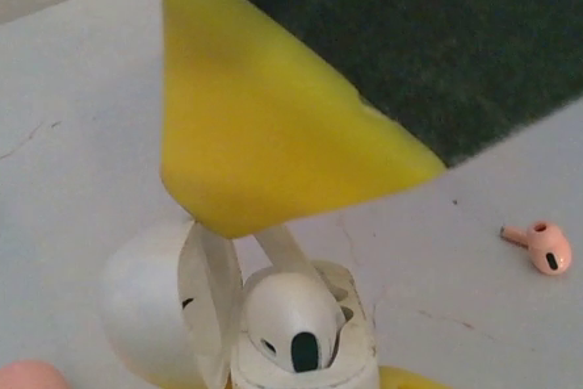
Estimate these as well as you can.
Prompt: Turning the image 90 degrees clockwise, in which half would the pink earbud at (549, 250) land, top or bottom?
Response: Bottom

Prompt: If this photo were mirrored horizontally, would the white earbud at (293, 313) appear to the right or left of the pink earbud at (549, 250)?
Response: Right

